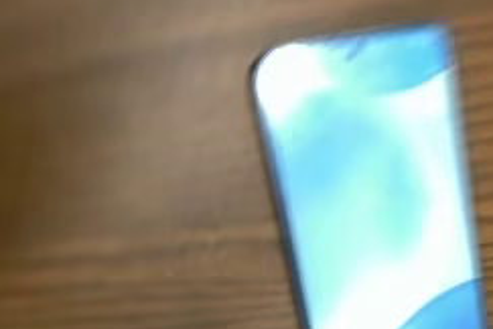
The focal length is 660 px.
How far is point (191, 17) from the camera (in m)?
0.23
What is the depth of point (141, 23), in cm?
22.4
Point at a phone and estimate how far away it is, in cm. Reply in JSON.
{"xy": [354, 90], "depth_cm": 23.9}
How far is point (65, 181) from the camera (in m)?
0.23
